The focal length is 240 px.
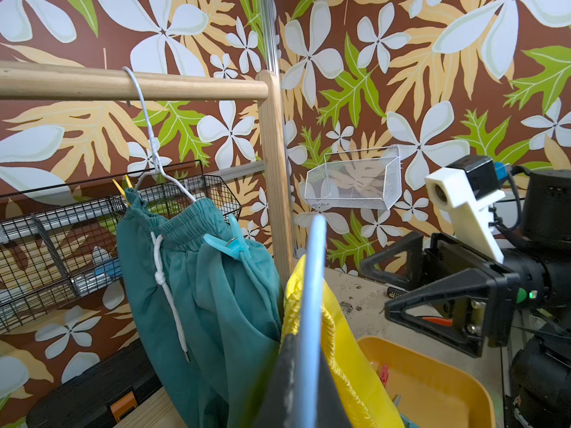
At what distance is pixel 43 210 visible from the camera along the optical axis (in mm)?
482

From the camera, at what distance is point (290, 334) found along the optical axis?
93 millimetres

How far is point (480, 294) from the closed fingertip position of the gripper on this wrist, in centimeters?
16.0

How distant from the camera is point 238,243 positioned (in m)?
0.223

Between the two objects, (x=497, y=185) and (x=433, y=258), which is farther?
(x=433, y=258)

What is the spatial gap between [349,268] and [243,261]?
783 mm

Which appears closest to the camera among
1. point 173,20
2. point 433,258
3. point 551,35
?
point 433,258

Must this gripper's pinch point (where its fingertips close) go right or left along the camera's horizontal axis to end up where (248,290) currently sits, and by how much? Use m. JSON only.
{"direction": "left", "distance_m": 0.041}

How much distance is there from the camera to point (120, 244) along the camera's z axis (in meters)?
0.423

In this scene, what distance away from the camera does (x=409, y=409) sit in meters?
0.440

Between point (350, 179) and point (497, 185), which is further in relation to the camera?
point (350, 179)

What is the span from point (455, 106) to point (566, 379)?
530 mm

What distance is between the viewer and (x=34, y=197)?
472 mm

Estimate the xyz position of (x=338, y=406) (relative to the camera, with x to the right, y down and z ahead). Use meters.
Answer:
(0.014, 0.046, 0.061)

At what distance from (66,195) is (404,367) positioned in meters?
0.759

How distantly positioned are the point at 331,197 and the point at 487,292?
28.24 inches

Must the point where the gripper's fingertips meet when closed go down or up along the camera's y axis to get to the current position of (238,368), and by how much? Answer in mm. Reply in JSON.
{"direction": "down", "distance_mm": 88}

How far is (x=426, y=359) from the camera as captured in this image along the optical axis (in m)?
0.462

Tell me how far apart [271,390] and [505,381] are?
0.658 metres

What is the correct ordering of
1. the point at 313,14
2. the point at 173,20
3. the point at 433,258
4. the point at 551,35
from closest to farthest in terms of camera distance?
the point at 433,258 → the point at 551,35 → the point at 173,20 → the point at 313,14

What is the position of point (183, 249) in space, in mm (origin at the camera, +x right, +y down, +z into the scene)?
(-119, 40, 294)

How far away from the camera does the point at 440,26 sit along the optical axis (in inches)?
20.89

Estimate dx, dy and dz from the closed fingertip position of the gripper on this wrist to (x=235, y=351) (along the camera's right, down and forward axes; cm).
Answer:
(-5.3, 7.1, 13.4)

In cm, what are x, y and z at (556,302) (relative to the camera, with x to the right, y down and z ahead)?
(24.1, 7.4, 19.6)

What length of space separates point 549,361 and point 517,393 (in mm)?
123

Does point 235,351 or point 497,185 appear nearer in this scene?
point 497,185

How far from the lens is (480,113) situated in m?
0.531
